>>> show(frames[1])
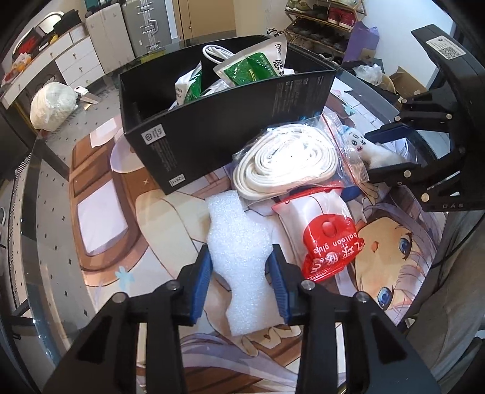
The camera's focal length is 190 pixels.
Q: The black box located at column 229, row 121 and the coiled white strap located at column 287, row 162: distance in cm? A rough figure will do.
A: 5
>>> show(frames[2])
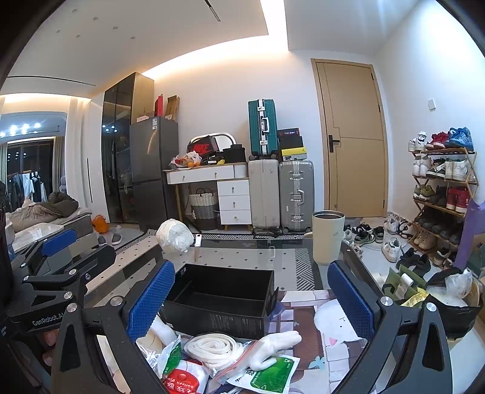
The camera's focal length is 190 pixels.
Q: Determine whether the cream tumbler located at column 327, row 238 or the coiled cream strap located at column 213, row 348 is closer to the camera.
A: coiled cream strap
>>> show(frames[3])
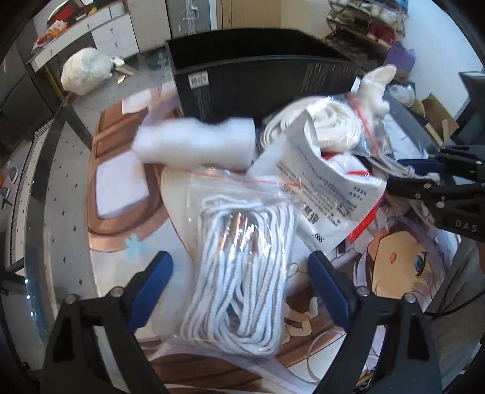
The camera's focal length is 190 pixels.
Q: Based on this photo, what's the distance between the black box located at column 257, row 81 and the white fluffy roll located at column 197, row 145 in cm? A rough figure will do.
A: 6
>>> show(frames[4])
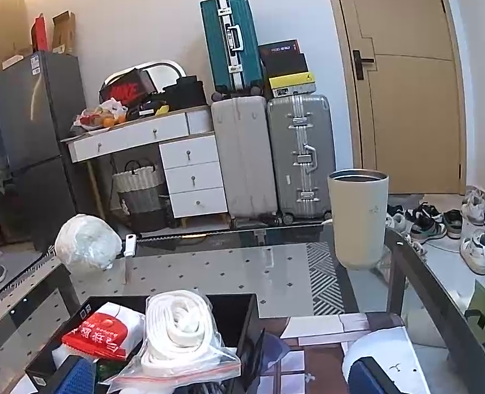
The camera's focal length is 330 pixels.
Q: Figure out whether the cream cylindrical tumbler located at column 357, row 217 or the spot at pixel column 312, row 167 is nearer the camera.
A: cream cylindrical tumbler located at column 357, row 217
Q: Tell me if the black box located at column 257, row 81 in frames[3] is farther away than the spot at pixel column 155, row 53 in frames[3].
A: no
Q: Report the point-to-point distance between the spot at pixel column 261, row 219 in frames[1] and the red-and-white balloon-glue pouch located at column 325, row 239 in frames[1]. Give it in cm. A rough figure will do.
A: 5
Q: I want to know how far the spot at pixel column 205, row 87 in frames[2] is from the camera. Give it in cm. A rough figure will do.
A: 207
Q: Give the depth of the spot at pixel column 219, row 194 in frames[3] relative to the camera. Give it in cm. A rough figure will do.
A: 13
